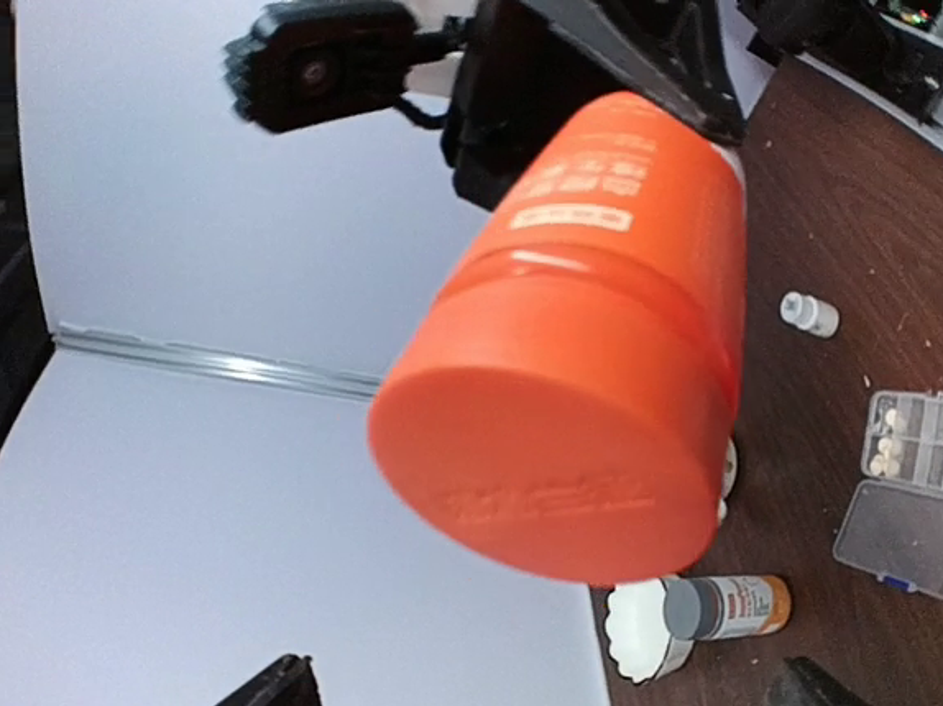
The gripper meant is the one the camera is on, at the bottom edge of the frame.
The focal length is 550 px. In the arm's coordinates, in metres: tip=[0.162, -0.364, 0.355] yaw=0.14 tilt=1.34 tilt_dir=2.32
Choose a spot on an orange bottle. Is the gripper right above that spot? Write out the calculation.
Orange bottle: at (554, 411)
Where the gripper would land: right of the picture
Gap right in the picture ≈ 0.048 m, after correcting for the viewing angle (in raw pixels, the point is left of the landing spot)
Gap up in the picture ≈ 0.032 m
Picture right, in the arm's axes = (cos(yaw), sin(yaw)) = (cos(0.14), sin(0.14)) = (0.990, 0.140)
Picture up, in the arm's axes = (-sin(yaw), cos(yaw)) = (-0.140, 0.990)
Move = gap right × picture right + gap up × picture up = 0.048 × (0.990, 0.140) + 0.032 × (-0.140, 0.990) = (0.043, 0.038) m
New position = tip + move = (0.162, -0.364) + (0.043, 0.038) = (0.205, -0.326) m
Length of the move = √(0.043² + 0.038²) = 0.057 m
Lined up (within 0.02 m)? 0.057 ≥ 0.02, so no
